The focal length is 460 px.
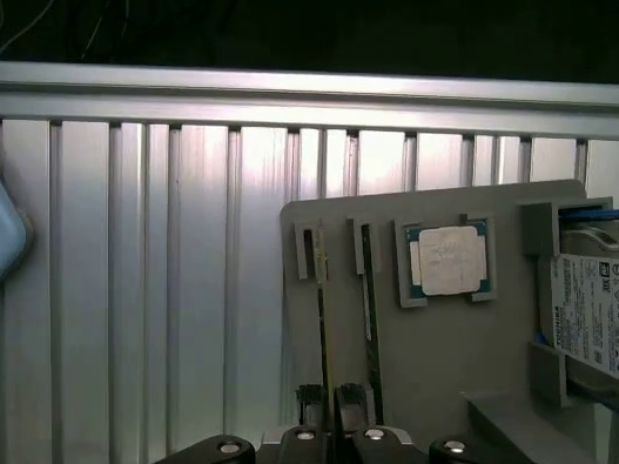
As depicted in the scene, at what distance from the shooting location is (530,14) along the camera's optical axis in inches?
45.43

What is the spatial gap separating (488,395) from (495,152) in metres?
0.167

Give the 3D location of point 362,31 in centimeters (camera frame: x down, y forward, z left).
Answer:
(-48.0, 113.0, -12.6)

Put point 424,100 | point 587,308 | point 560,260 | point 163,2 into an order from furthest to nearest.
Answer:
1. point 163,2
2. point 424,100
3. point 560,260
4. point 587,308

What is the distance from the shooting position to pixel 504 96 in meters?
0.319

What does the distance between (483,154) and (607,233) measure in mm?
102

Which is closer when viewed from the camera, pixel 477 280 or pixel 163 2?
pixel 477 280

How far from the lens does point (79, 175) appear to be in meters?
0.310

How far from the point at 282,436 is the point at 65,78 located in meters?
0.295

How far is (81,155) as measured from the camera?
31.0 cm

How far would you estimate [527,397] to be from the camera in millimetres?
312

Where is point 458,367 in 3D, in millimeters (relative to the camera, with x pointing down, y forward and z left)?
(92, 311, -102)

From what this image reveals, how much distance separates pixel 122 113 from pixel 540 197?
287 mm

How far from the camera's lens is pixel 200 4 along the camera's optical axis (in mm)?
1133

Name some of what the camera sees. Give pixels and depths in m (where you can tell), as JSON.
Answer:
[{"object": "square silver processor chip", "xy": [450, 260], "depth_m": 0.298}, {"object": "ram", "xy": [323, 322]}, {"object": "silver hard drive", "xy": [601, 317], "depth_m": 0.241}]

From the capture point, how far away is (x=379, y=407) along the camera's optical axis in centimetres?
29.6

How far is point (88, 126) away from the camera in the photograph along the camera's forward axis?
0.311 meters

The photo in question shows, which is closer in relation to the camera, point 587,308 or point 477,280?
point 587,308
